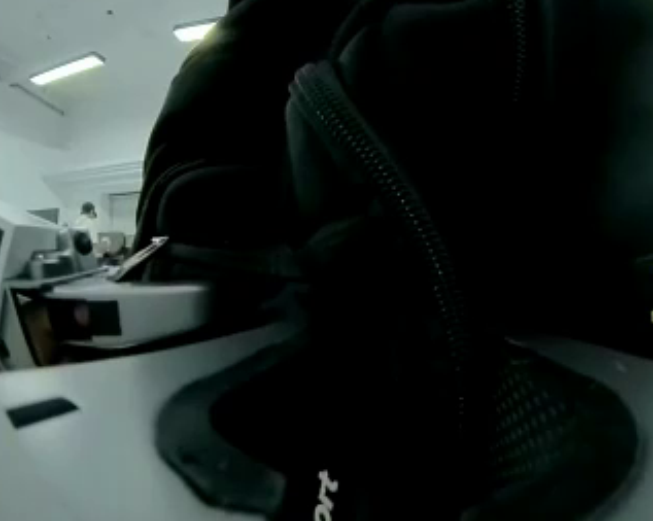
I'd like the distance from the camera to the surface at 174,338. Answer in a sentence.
Its depth is about 0.17m.
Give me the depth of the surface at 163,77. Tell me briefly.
Depth: 3.12m.
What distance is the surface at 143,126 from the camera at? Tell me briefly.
Roughly 3.46m from the viewpoint.
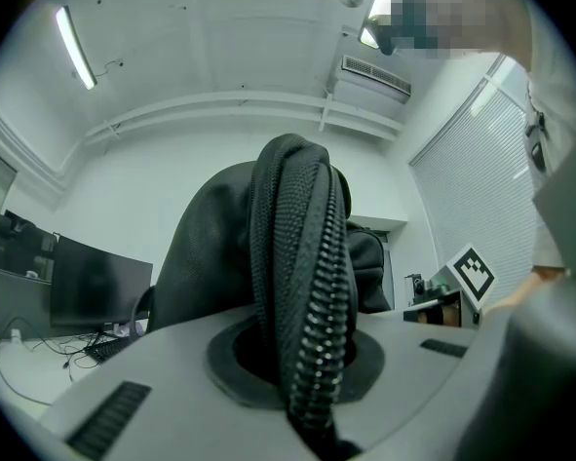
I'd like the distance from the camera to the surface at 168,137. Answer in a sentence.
Its depth is about 1.36m.
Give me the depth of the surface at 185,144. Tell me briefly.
Depth: 1.34m.
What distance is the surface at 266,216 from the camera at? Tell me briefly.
Roughly 0.08m from the viewpoint.
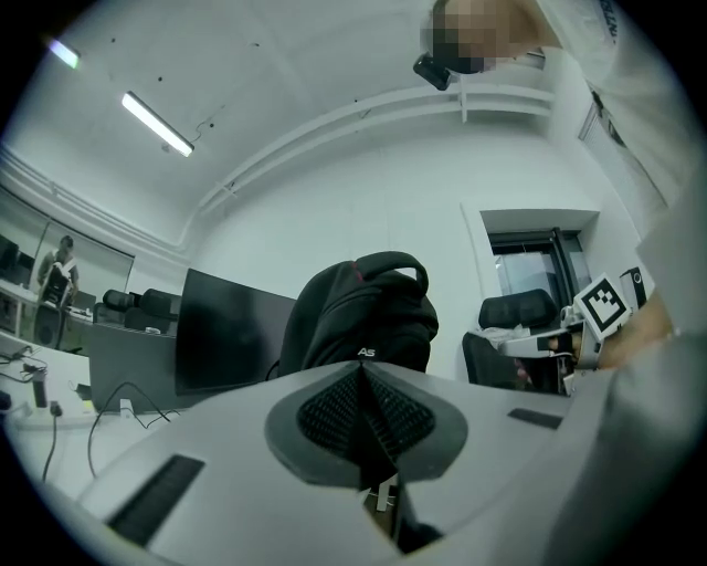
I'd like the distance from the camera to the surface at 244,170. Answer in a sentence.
Its depth is about 1.53m.
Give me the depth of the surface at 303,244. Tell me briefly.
Depth: 1.31m.
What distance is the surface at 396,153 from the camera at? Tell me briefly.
Roughly 1.27m from the viewpoint.
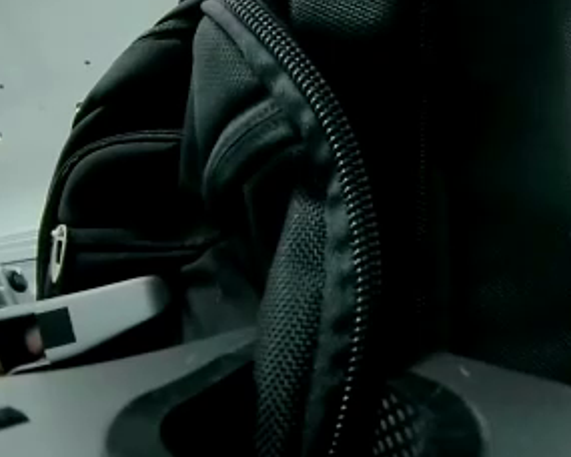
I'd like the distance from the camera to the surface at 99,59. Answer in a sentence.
Its depth is about 2.41m.
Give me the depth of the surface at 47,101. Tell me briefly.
Depth: 2.69m.
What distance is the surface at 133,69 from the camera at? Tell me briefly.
Roughly 0.15m from the viewpoint.
